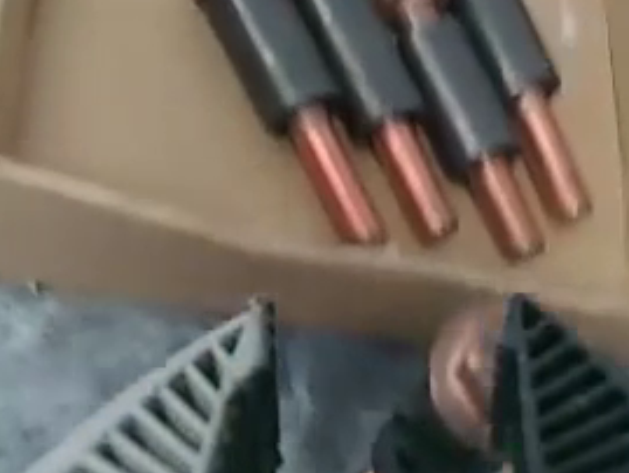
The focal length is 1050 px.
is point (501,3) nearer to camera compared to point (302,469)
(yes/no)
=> no
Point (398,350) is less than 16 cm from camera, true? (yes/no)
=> no
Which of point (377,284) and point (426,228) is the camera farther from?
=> point (426,228)
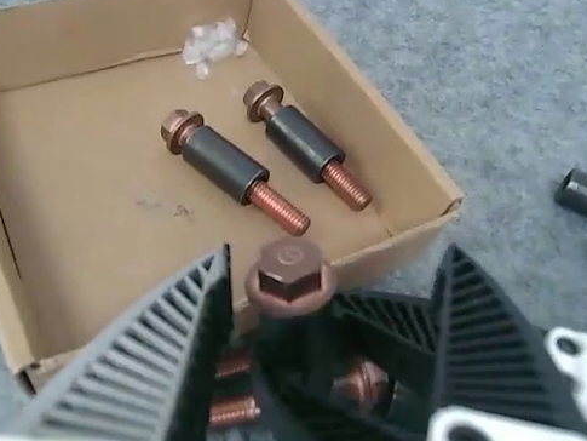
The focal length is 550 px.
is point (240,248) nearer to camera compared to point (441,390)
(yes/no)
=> no
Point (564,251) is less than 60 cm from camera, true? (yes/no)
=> yes
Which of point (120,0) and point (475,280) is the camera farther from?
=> point (120,0)
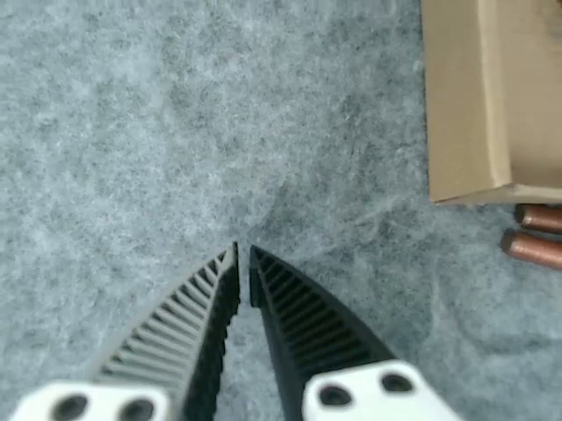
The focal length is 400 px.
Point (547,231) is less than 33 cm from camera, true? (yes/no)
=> yes
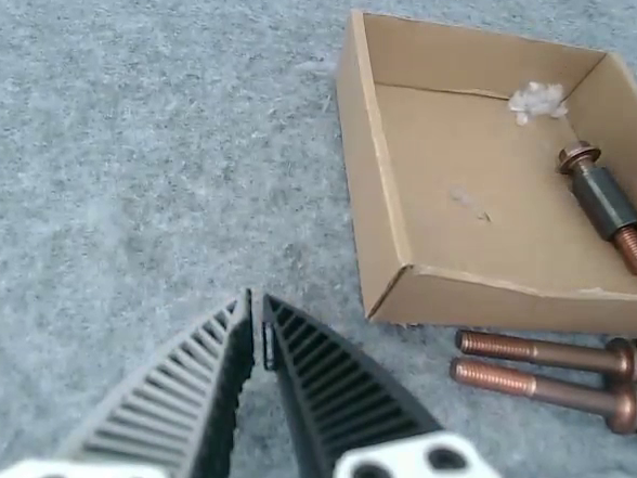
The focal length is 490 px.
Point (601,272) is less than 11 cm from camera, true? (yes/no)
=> no
